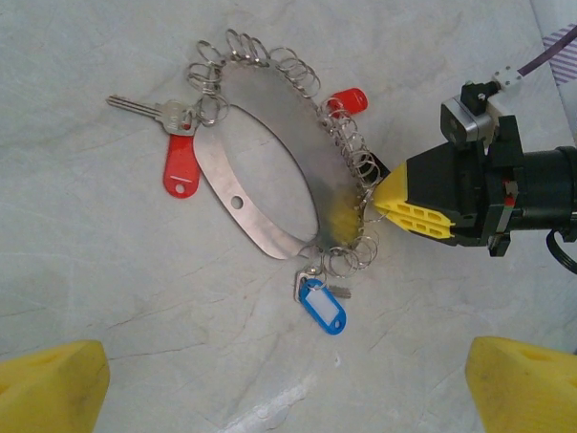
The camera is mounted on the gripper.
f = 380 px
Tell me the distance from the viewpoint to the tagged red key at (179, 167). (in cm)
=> 23.2 cm
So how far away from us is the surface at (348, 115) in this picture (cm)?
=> 32.4 cm
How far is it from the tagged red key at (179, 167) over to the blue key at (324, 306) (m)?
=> 0.141 m
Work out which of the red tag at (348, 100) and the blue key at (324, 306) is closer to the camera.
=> the blue key
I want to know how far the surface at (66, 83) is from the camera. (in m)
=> 0.207 m
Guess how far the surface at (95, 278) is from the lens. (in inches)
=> 7.8 in
